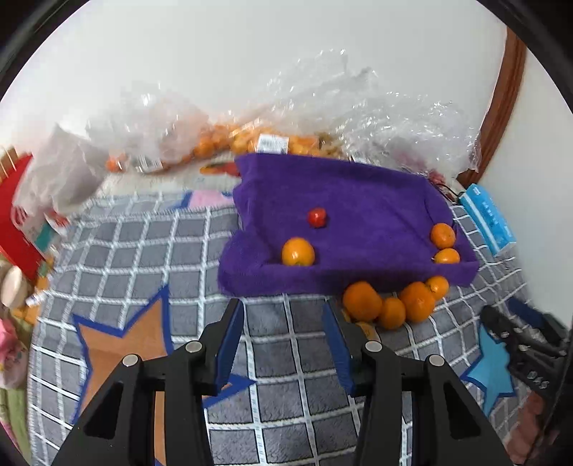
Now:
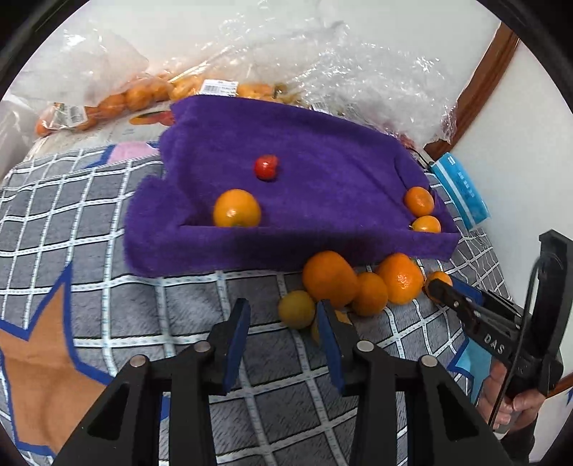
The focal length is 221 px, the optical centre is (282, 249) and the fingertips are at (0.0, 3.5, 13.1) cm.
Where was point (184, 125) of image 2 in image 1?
[252, 184]
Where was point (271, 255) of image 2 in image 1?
[322, 284]
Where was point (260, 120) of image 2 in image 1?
[309, 175]
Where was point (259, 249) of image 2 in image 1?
[314, 281]
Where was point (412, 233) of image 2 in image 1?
[431, 265]
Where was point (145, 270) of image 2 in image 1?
[234, 292]
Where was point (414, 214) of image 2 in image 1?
[437, 247]
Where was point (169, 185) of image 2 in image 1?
[251, 236]
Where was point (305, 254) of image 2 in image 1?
[345, 284]
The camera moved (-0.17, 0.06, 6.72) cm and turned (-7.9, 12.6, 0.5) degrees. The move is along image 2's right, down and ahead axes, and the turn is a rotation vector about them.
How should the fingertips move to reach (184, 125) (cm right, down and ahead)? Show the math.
Match in image 1: (252, 184)
Lens distortion: too large to triangulate
Depth by eye ≈ 16.3 cm
Right of the camera ≈ -9.0 cm
Down from the camera ≈ -11.2 cm
From the fingertips = (right, down, depth) − fingertips = (-9.0, -11.2, 16.3) − (0.0, 3.5, 13.1) = (-9.0, -14.7, 3.2) cm
Would closing now pinch that exact spot? no
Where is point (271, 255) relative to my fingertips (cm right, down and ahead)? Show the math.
Match in image 1: (322, 284)
Lens distortion: small
Corrected for the turn = (322, 284) rotated by (7.9, -12.6, -0.5) degrees = (273, 253)
Disparity in x = 273 − 271 = 2 px, too small to triangulate
Depth by eye ≈ 14.2 cm
Right of the camera = (x − centre x) × depth / focal length = (271 − 282) × 14.2 / 221 = -0.7 cm
Down from the camera = (y − centre y) × depth / focal length = (255 − 249) × 14.2 / 221 = 0.4 cm
From the fingertips = (right, down, depth) − fingertips = (-0.7, 0.4, 14.2) − (0.0, 3.5, 13.1) = (-0.7, -3.1, 1.1) cm
Would closing now pinch that exact spot? no
